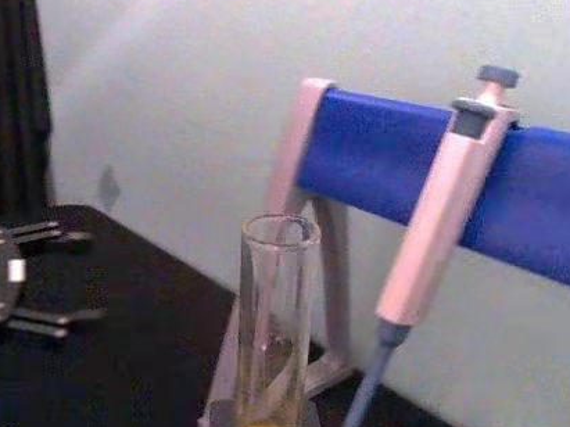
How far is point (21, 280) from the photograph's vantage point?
35.8cm

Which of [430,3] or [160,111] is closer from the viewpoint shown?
[430,3]

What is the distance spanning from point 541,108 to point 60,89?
2.453 ft

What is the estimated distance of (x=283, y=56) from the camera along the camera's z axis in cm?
53.5

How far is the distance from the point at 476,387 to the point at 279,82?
330 mm

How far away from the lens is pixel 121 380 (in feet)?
1.54

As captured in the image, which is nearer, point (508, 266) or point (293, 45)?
point (508, 266)

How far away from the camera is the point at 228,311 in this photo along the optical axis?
0.61m

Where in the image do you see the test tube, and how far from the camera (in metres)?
(272, 368), 0.119 metres

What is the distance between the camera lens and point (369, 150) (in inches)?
13.51

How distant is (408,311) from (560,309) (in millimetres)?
170

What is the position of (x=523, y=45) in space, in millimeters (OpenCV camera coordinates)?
(157, -111, 382)

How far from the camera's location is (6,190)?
928 mm

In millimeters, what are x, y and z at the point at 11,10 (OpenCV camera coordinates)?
(-441, -329, 860)

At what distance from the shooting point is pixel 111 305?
0.59m

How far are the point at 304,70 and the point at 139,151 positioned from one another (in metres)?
0.32

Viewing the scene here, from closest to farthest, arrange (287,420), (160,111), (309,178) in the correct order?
(287,420) < (309,178) < (160,111)

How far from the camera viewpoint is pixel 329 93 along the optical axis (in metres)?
0.37
